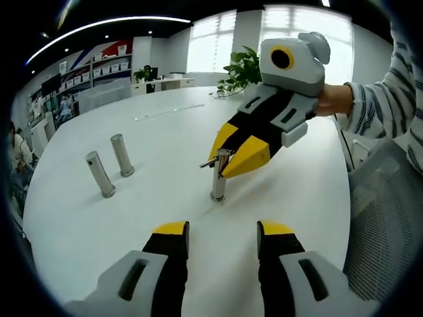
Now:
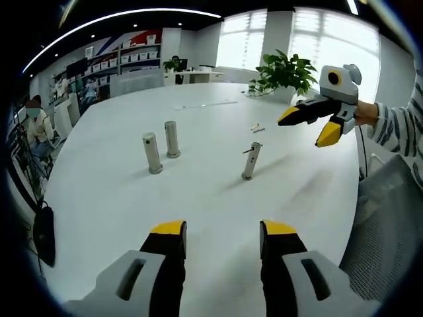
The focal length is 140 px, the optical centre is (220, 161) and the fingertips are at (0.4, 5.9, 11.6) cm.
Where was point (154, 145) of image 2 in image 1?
[98, 165]
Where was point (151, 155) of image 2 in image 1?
[99, 177]
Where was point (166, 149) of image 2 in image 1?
[118, 167]
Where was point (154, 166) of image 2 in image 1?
[105, 189]
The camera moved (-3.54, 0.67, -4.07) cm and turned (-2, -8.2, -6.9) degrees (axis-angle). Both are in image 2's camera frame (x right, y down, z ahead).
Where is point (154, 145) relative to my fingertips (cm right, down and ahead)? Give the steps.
Match in image 1: (98, 165)
Lens distortion: too large to triangulate
Depth by eye ≈ 18.5 cm
Right of the camera ≈ -9.6 cm
Down from the camera ≈ -2.4 cm
From the fingertips = (right, down, depth) − fingertips = (-9.6, -2.4, 18.5) − (0.4, 5.9, 11.6) = (-10.0, -8.3, 6.9) cm
Between the fingers? no
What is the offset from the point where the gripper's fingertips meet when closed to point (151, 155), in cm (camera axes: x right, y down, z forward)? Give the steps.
Match in image 1: (99, 177)
Lens distortion: too large to triangulate
Depth by eye ≈ 19.1 cm
Right of the camera ≈ -10.3 cm
Down from the camera ≈ -0.9 cm
From the fingertips = (right, down, depth) − fingertips = (-10.3, -0.9, 19.1) − (0.4, 5.9, 11.6) = (-10.7, -6.8, 7.5) cm
Between the fingers? no
